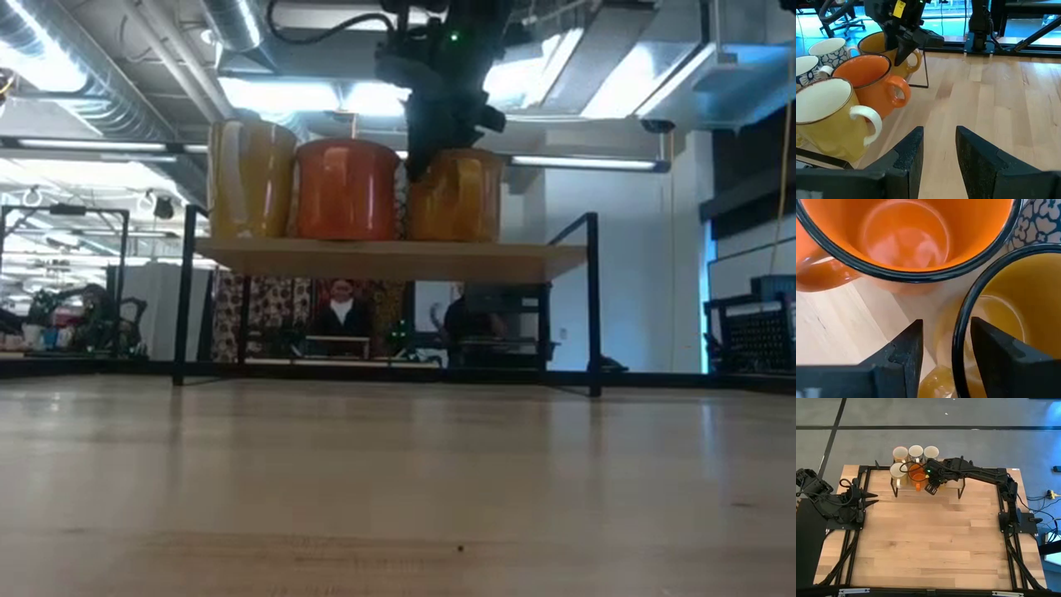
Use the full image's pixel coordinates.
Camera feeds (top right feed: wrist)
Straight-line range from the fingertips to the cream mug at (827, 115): 0.158 m.
